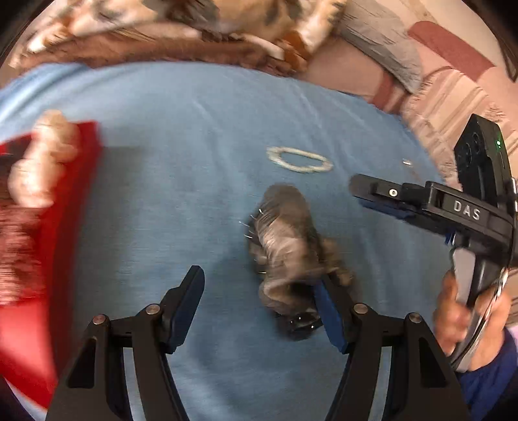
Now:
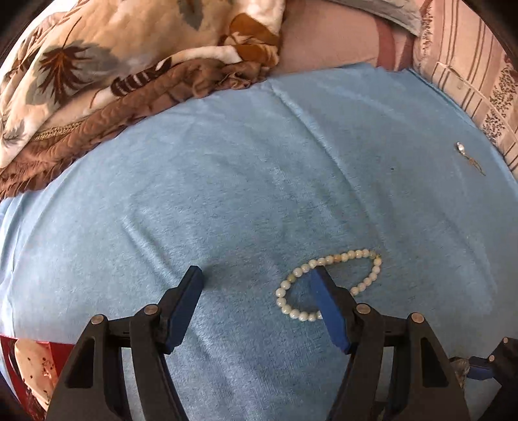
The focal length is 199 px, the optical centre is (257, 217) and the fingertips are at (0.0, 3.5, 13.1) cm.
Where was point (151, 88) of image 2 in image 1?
[221, 45]
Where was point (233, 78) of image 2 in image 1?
[271, 66]
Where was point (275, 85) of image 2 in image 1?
[295, 83]
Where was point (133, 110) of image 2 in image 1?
[202, 52]
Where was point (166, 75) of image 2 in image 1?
[235, 44]
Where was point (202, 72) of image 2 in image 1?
[255, 53]
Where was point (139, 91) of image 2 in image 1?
[214, 43]
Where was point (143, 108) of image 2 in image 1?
[209, 54]
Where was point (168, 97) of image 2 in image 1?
[228, 57]
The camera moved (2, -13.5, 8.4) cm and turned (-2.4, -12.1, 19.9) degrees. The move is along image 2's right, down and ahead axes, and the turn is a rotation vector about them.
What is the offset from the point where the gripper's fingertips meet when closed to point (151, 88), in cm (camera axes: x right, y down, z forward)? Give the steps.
Match in image 1: (221, 45)
Lens distortion: too large to triangulate
Depth by eye ≈ 19.1 cm
Right of the camera ≈ -13.8 cm
Down from the camera ≈ -16.7 cm
From the fingertips = (right, down, depth) − fingertips = (-13.8, -16.7, 19.1) − (0.0, 3.5, 13.1) = (-13.8, -20.2, 6.0) cm
Between the fingers? no
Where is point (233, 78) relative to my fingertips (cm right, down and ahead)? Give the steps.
Match in image 1: (271, 66)
Lens distortion: too large to triangulate
Depth by eye ≈ 22.8 cm
Right of the camera ≈ -3.3 cm
Down from the camera ≈ -19.4 cm
From the fingertips = (right, down, depth) − fingertips = (-3.3, -19.4, 22.8) − (0.0, 3.5, 13.1) = (-3.3, -22.9, 9.7) cm
Between the fingers? no
